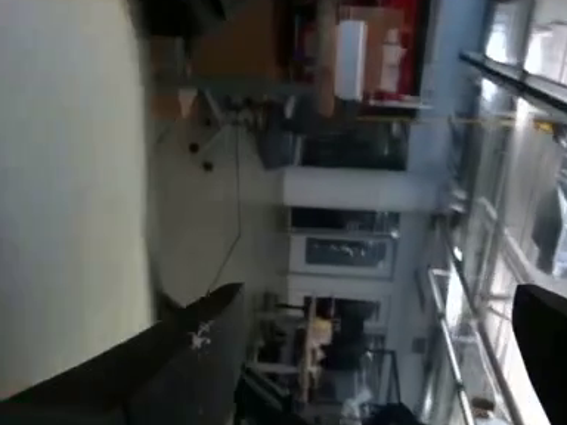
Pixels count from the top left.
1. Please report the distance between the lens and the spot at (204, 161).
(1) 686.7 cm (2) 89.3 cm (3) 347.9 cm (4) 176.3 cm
3
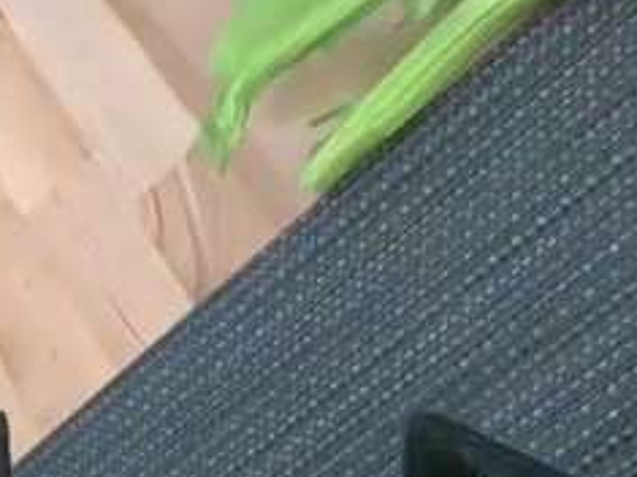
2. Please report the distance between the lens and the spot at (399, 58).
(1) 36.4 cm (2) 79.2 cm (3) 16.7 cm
1
